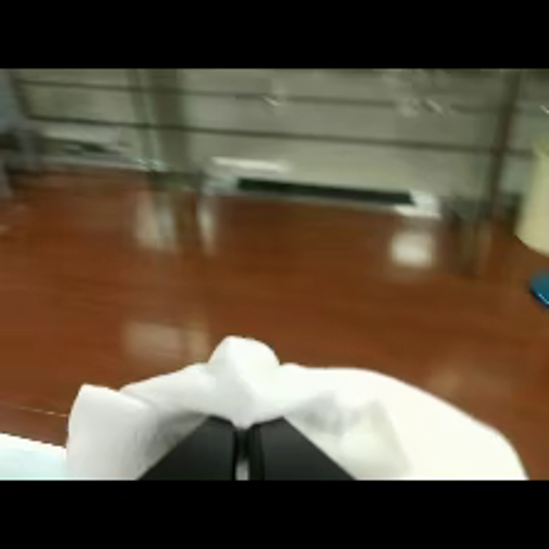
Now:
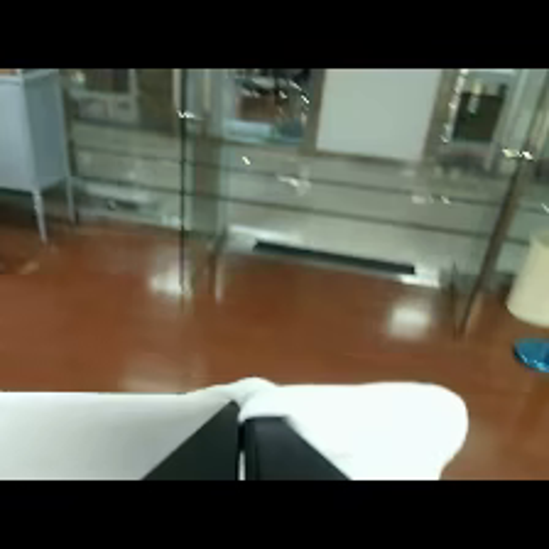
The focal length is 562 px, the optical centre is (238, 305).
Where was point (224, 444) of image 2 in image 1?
on the gripper
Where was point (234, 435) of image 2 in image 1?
on the gripper
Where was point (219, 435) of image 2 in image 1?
on the gripper
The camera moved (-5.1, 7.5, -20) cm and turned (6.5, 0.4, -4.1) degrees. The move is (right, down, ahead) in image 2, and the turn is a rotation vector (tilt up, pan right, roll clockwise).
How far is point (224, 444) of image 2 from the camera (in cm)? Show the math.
In image 1: it moves with the camera, so can't triangulate
Depth by eye ≈ 15.3 cm
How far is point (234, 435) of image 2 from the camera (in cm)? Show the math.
In image 1: it moves with the camera, so can't triangulate
Depth by eye ≈ 16.2 cm
